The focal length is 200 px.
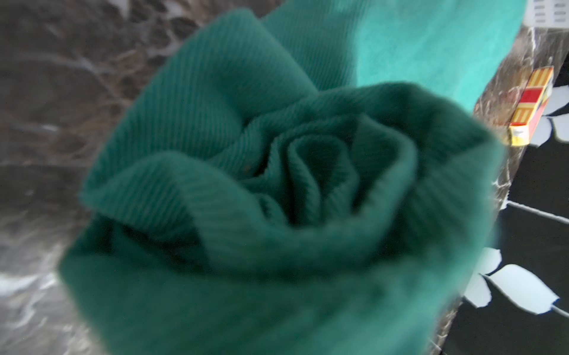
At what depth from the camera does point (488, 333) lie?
1.536 ft

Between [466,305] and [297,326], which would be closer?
[297,326]

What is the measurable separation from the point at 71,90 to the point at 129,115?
0.02m

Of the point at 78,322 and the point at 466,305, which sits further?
the point at 466,305

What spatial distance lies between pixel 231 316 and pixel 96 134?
7.1 cm

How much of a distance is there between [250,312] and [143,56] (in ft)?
0.28

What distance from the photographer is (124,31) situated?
0.07m

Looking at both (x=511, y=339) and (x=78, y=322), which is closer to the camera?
(x=78, y=322)

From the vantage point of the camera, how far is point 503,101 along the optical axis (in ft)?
0.92

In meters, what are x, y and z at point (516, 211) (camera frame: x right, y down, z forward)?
(0.552, 0.084, 0.465)

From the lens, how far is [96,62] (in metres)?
0.06

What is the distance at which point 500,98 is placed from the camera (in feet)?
0.89

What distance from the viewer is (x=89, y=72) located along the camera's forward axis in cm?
6.4

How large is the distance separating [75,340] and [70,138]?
76mm

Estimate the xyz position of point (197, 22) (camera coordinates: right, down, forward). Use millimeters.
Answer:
(-32, -54, 76)

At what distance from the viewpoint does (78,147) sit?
2.63 inches

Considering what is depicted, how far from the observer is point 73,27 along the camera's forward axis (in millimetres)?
60
